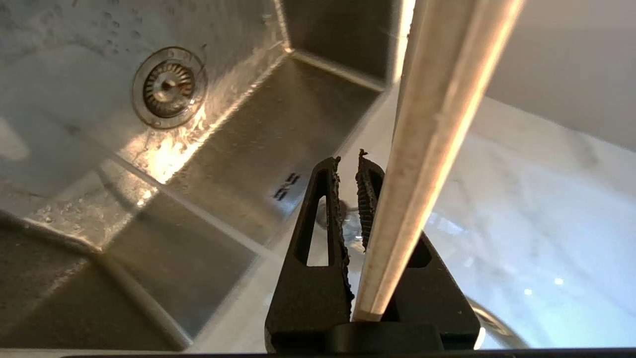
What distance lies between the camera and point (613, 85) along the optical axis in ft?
1.682

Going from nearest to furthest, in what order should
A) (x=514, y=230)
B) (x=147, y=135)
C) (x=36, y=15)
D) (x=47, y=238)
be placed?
(x=36, y=15)
(x=47, y=238)
(x=147, y=135)
(x=514, y=230)

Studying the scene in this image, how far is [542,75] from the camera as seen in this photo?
0.568 meters

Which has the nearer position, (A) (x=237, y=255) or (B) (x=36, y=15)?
(B) (x=36, y=15)

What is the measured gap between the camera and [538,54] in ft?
1.788

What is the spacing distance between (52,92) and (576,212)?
2.450 ft

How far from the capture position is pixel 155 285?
1.395 feet

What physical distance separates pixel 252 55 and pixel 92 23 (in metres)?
0.245

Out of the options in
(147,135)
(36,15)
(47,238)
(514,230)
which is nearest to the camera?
(36,15)

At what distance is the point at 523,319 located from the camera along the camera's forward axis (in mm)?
461

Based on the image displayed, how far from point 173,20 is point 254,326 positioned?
0.436 m

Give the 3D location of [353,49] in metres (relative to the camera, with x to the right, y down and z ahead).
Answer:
(0.056, -0.218, 0.528)

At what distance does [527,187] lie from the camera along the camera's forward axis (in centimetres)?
55.8

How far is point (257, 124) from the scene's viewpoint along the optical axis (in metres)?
0.537

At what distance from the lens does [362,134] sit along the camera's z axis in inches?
21.01

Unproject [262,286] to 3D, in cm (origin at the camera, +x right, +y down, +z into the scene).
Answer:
(-8.2, 15.1, 45.9)

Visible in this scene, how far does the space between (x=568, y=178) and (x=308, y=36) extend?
522 millimetres

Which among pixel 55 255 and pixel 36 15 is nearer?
pixel 36 15

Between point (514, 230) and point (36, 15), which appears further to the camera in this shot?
point (514, 230)

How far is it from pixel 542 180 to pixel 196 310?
1.967 ft

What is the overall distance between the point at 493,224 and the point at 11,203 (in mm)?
649

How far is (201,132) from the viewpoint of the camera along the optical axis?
1.693 feet

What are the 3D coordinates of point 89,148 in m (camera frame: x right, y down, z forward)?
(-0.274, -0.038, 0.378)
